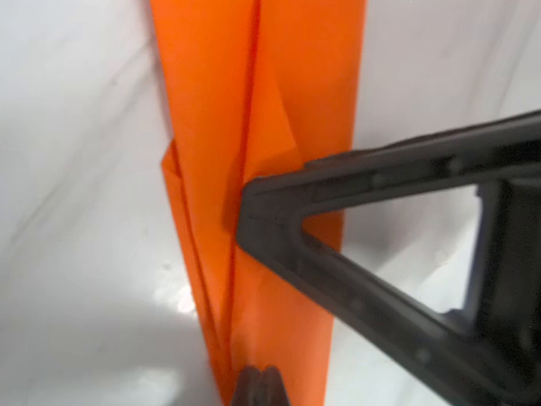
estimated depth of the spot at (402,352) = 3.3 inches
measured depth of the spot at (216,260) = 3.7 inches
straight-line distance the spot at (285,209) to the spot at (210,361) = 1.6 inches
the spot at (213,144) distance to camera = 3.6 inches
